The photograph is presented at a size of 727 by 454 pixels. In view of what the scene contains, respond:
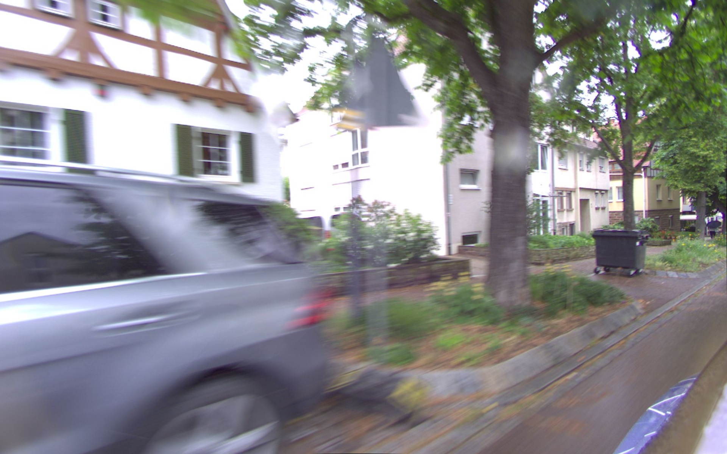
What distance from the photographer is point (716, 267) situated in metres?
12.0

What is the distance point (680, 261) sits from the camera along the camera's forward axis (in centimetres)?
1203

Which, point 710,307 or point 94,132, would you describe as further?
point 94,132

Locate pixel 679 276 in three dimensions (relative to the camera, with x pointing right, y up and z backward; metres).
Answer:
(9.05, -1.46, -10.62)

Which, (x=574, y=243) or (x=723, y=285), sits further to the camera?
(x=574, y=243)

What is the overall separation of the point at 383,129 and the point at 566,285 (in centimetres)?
482

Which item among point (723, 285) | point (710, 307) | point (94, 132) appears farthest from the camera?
point (723, 285)

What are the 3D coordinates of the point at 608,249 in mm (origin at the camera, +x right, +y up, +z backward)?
(7410, -783, -11163)

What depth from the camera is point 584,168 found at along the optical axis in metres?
25.8

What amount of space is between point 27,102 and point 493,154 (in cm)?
855

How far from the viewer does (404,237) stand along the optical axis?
8.91 metres

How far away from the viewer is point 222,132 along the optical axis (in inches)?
388

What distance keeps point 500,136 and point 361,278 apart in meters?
3.97

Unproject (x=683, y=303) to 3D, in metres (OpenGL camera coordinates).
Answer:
(6.21, -1.50, -7.20)

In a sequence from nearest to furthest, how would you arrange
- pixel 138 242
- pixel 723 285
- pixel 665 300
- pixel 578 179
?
pixel 138 242
pixel 665 300
pixel 723 285
pixel 578 179

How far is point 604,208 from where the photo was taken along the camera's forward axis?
29.4 meters

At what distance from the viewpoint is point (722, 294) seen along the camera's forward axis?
8160 mm

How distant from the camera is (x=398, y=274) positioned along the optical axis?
8.63 m

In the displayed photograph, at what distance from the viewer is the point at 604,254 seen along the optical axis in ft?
36.8

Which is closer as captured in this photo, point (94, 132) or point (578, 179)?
point (94, 132)

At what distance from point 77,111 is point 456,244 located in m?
13.2

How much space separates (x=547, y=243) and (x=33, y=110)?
15.5 meters

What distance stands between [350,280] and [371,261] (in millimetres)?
2488
